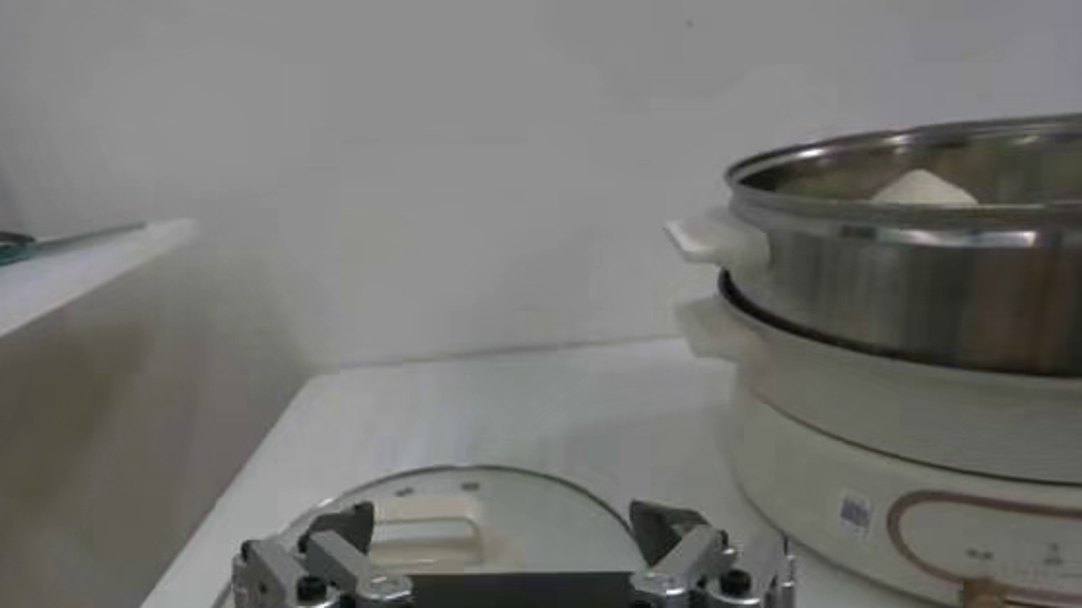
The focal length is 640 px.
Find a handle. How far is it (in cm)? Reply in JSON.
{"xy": [711, 237], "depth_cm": 36.9}
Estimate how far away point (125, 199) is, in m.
0.73
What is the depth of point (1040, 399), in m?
0.27
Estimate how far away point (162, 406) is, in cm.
83.3
